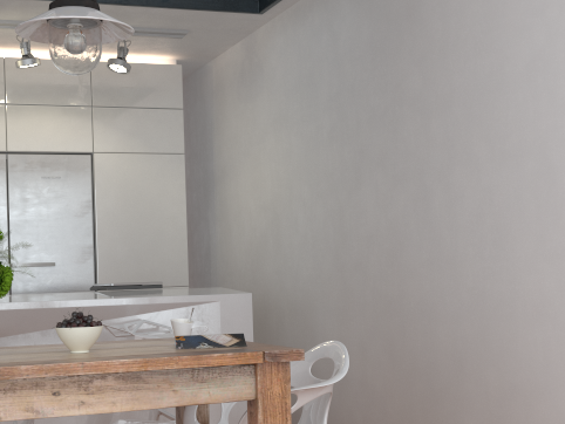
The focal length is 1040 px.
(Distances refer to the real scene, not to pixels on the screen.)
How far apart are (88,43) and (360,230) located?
7.51 ft

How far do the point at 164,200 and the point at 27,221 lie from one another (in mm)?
934

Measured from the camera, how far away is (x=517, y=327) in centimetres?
396

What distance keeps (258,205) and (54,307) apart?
1.98 m

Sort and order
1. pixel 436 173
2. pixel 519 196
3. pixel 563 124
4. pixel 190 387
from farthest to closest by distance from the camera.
1. pixel 436 173
2. pixel 519 196
3. pixel 563 124
4. pixel 190 387

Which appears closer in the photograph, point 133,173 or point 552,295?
point 552,295

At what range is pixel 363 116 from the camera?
204 inches

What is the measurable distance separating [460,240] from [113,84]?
11.3 feet

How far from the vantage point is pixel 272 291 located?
6356mm

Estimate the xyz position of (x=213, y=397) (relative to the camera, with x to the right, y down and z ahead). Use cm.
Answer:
(-20, 53, 294)

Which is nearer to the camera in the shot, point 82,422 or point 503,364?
point 503,364

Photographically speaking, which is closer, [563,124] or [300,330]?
[563,124]

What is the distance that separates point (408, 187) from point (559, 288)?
3.87 ft

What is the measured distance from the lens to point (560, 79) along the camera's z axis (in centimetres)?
371

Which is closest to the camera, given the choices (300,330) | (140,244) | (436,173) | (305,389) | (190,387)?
(190,387)

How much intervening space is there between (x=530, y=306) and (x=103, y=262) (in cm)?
371

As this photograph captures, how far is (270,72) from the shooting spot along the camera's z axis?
20.9 ft

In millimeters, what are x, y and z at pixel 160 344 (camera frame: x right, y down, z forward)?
(-405, 440, 3415)

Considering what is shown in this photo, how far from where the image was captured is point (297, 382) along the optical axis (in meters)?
3.74

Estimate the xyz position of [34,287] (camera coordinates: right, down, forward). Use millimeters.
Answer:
(-1619, 494, 6752)

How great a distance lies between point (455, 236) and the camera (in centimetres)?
437

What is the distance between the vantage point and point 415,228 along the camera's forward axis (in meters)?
4.69

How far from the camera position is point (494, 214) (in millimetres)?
4104
